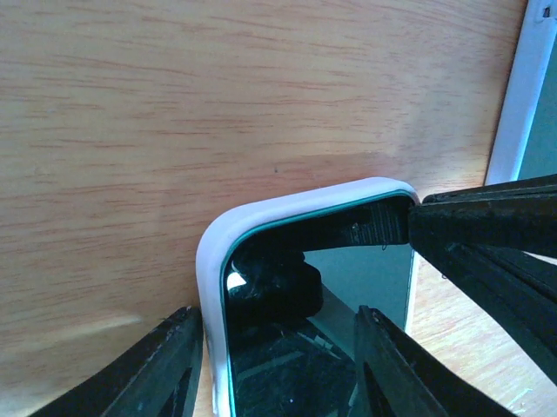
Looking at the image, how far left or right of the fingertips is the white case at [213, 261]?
15 mm left
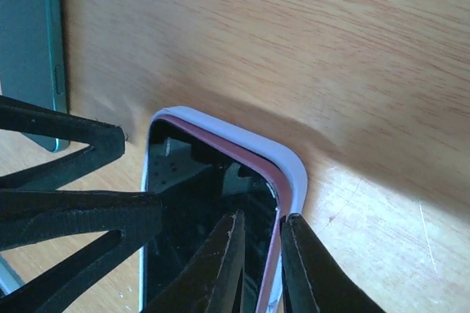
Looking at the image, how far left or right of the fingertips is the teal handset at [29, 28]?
138 mm left
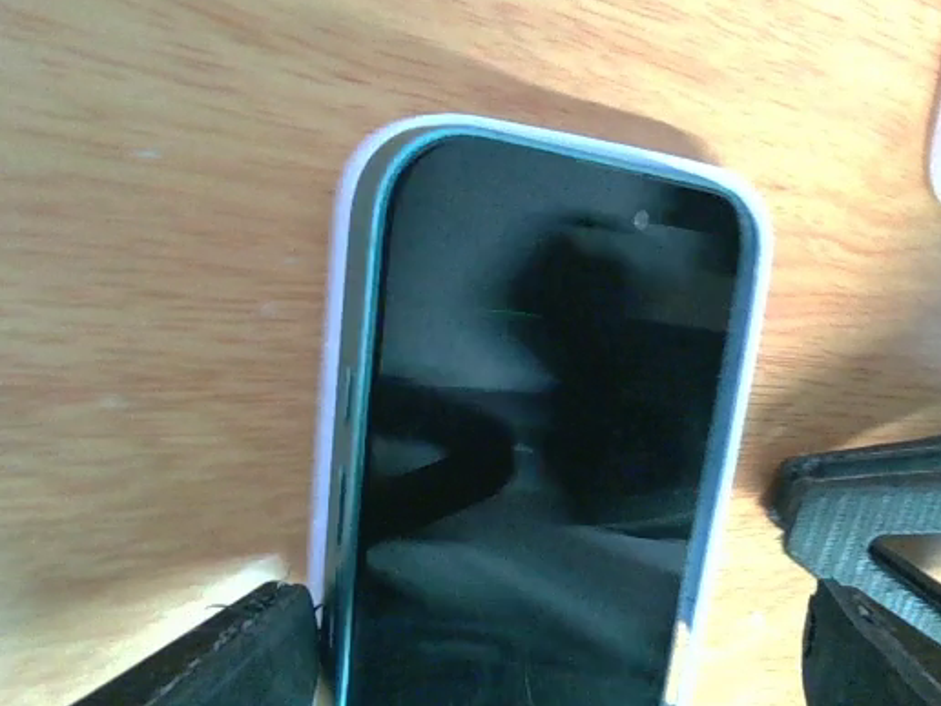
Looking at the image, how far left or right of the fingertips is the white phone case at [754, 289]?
32 mm right
